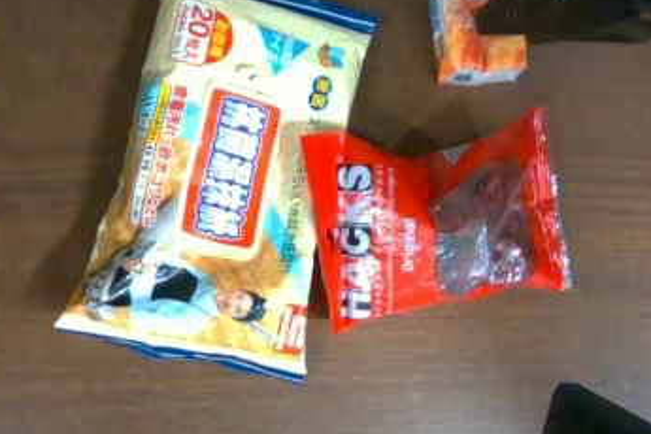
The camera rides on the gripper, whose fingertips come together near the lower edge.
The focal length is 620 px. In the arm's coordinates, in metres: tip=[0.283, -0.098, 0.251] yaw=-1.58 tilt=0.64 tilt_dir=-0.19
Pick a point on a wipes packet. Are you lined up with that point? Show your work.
Wipes packet: at (195, 289)
Going straight down, the gripper lands at: (189, 346)
Error right in the image ≈ 0.003 m
Error up in the image ≈ 0.029 m
Image right, in the arm's axes = (cos(yaw), sin(yaw)) = (cos(-1.58), sin(-1.58)) = (-0.009, -1.000)
Image up, in the arm's axes = (-sin(yaw), cos(yaw)) = (1.000, -0.009)
Move = error right * image right + error up * image up = 0.003 * (-0.009, -1.000) + 0.029 * (1.000, -0.009) = (0.029, -0.003) m
Target = tip + move = (0.283, -0.098) + (0.029, -0.003) = (0.312, -0.101) m
Distance to move = sqrt(0.029^2 + (-0.003)^2) = 0.029 m
Lined up (within 0.02 m)? 0.029 >= 0.02, so no
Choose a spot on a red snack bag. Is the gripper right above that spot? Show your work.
Red snack bag: at (438, 225)
Going straight down, the gripper lands at: (189, 346)
Error right in the image ≈ 0.138 m
Error up in the image ≈ 0.066 m
Image right, in the arm's axes = (cos(yaw), sin(yaw)) = (cos(-1.58), sin(-1.58)) = (-0.009, -1.000)
Image up, in the arm's axes = (-sin(yaw), cos(yaw)) = (1.000, -0.009)
Move = error right * image right + error up * image up = 0.138 * (-0.009, -1.000) + 0.066 * (1.000, -0.009) = (0.065, -0.139) m
Target = tip + move = (0.283, -0.098) + (0.065, -0.139) = (0.348, -0.237) m
Distance to move = sqrt(0.065^2 + (-0.139)^2) = 0.153 m
Lined up (within 0.02 m)? 0.153 >= 0.02, so no
